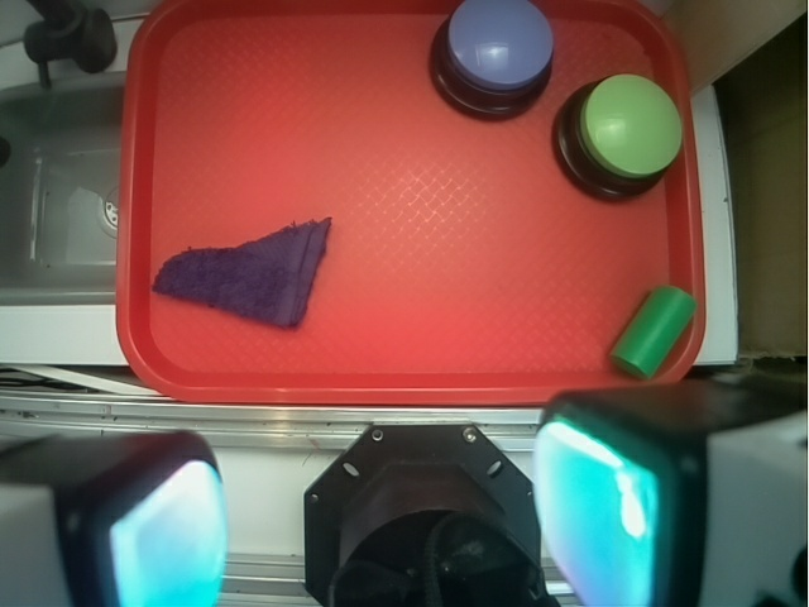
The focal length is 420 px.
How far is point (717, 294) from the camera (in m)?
0.295
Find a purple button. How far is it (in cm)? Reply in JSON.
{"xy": [496, 44], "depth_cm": 26.9}
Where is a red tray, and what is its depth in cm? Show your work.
Pixel: (406, 380)
Edges: (121, 202), (698, 202)
Apparent size = 698 - 121 = 577 px
Physical size ≈ 41.2 cm
Depth = focal length * physical size / apparent size = 420 * 41.2 / 577 = 30.0 cm
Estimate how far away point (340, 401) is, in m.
0.282
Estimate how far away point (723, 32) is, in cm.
25.2
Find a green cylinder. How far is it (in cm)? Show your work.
Pixel: (654, 330)
Edges: (626, 371), (682, 290)
Apparent size = sqrt((682 - 626)^2 + (371 - 290)^2) = 98 px
Physical size ≈ 6.8 cm
Depth = focal length * physical size / apparent size = 420 * 6.8 / 98 = 29.1 cm
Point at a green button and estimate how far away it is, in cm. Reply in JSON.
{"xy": [628, 125], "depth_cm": 27.3}
